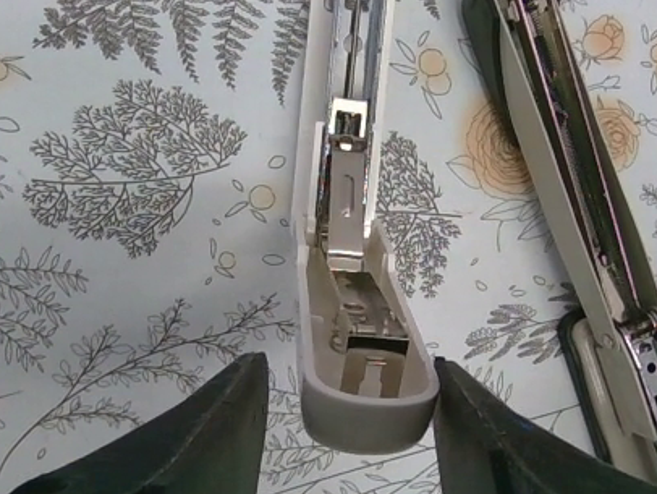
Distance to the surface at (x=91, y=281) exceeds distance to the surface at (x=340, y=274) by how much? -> 1.8 in
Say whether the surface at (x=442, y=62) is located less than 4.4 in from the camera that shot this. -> Nope
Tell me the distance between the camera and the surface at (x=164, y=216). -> 8.9 in
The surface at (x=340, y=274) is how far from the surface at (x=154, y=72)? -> 4.1 in
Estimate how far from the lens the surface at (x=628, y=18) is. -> 10.0 in
